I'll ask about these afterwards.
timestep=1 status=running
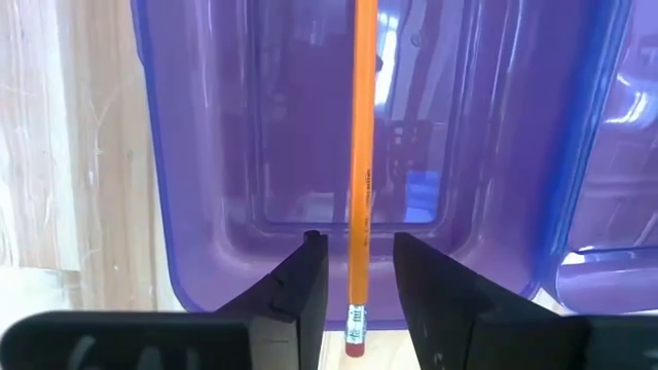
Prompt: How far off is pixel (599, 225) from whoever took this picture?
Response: I'd say 162mm.

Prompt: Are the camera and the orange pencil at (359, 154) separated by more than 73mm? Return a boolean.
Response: True

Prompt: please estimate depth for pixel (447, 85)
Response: The camera is 139mm from pixel (447, 85).

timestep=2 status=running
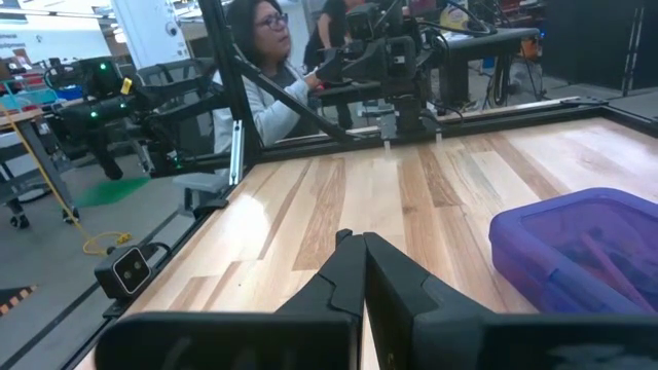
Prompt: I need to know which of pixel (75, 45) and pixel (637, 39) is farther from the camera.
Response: Farther: pixel (75, 45)

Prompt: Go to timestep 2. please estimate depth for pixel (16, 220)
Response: About 2880mm.

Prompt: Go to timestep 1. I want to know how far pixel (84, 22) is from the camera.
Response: Somewhere near 127mm.

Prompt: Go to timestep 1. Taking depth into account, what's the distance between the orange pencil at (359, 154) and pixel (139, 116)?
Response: Somewhere around 99mm.

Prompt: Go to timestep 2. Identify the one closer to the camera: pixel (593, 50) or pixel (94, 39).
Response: pixel (593, 50)

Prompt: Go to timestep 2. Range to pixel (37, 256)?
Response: The depth is 2312mm.

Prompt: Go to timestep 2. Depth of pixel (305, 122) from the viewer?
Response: The camera is 811mm from pixel (305, 122).

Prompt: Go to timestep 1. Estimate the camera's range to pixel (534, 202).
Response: Roughly 136mm.

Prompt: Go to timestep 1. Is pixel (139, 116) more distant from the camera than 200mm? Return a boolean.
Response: False

